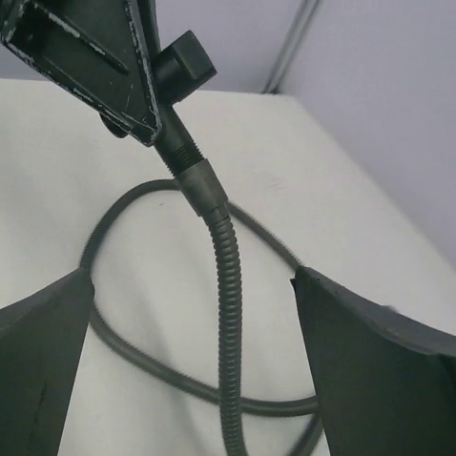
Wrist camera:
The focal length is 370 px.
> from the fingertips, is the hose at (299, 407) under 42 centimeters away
Yes
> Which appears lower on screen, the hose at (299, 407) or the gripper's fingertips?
The hose at (299, 407)
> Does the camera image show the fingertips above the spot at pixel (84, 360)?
Yes
